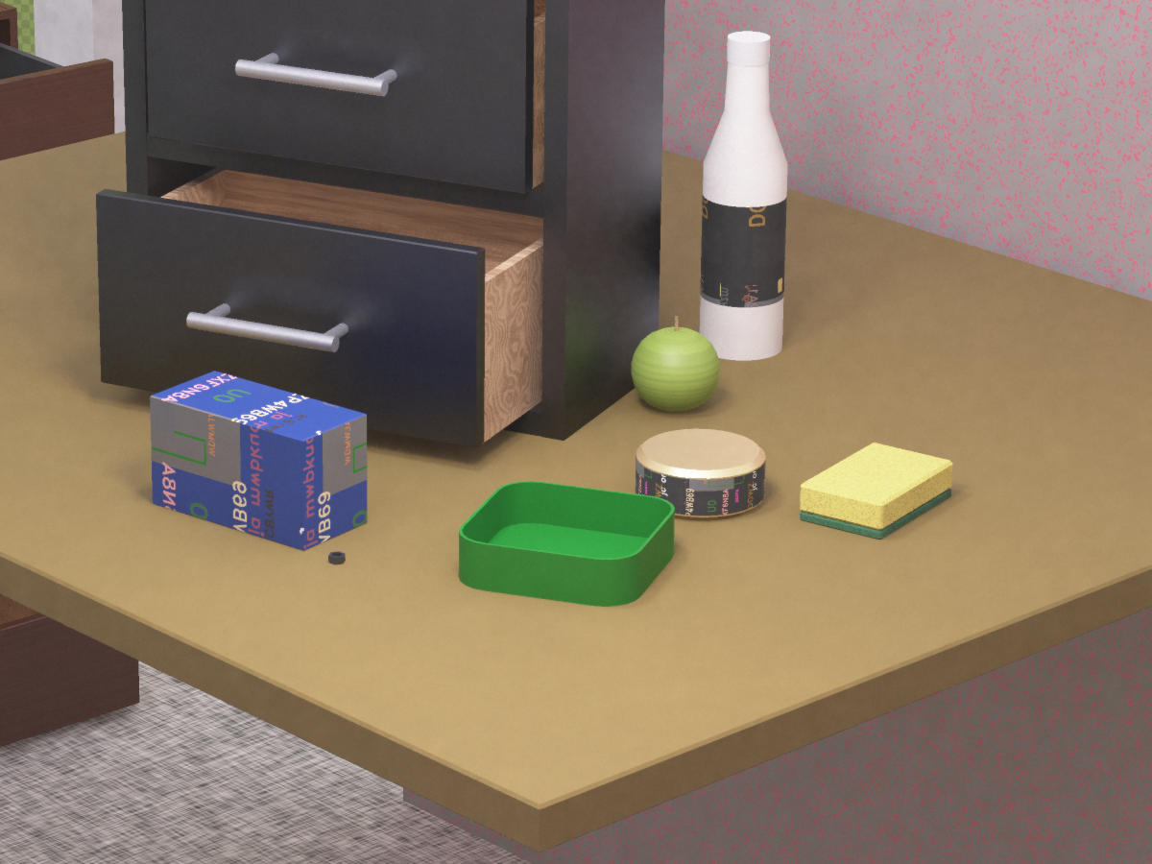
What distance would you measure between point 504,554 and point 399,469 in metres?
0.23

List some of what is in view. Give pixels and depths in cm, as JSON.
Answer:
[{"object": "tray", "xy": [566, 543], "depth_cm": 278.0}, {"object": "sponge", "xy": [876, 491], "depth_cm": 281.1}]

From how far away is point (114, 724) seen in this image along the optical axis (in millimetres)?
4261

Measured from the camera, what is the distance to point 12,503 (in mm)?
2843

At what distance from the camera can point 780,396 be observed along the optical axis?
10.014ft

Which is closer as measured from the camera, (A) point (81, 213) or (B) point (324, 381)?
(B) point (324, 381)

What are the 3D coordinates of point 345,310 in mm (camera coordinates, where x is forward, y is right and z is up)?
(2905, -154, 81)

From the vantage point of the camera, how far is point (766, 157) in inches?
121.12

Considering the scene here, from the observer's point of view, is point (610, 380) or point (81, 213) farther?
point (81, 213)

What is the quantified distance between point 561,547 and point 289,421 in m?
0.19

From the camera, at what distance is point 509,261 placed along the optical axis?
291.4 cm

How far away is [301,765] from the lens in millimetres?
4176

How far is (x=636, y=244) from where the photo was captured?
3.02m

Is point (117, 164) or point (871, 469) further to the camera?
point (117, 164)

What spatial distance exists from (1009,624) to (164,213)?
2.167 ft

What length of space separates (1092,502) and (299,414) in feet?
1.73

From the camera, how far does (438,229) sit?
3044 millimetres

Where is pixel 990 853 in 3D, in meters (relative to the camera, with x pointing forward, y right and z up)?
(3.543, 0.337, -0.343)
